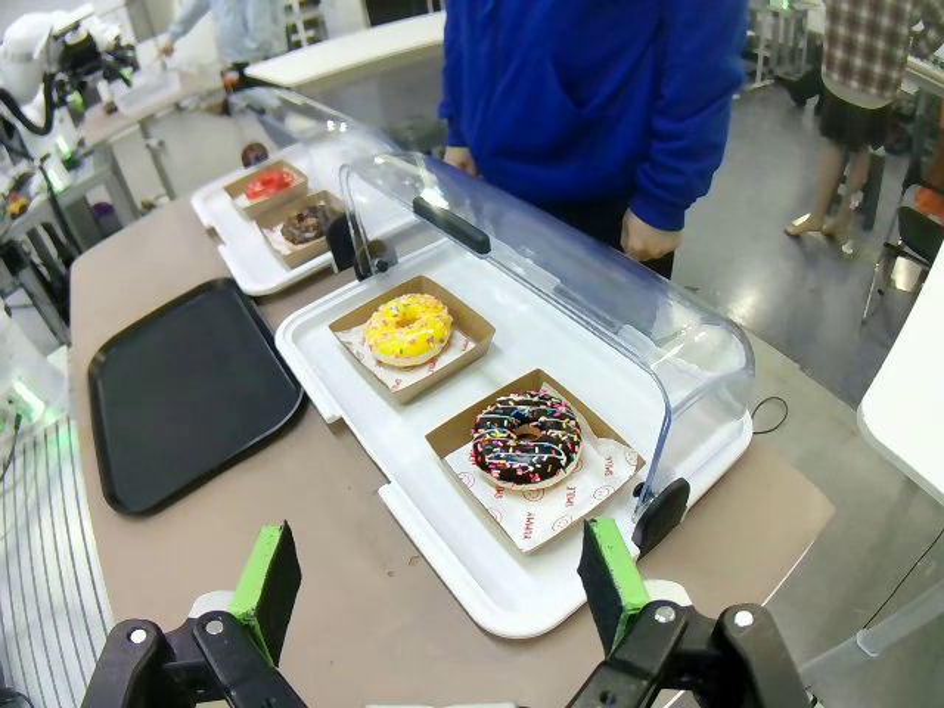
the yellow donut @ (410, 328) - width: 0.090 m.
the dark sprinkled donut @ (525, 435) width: 0.089 m.
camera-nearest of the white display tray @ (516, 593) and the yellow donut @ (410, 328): The white display tray.
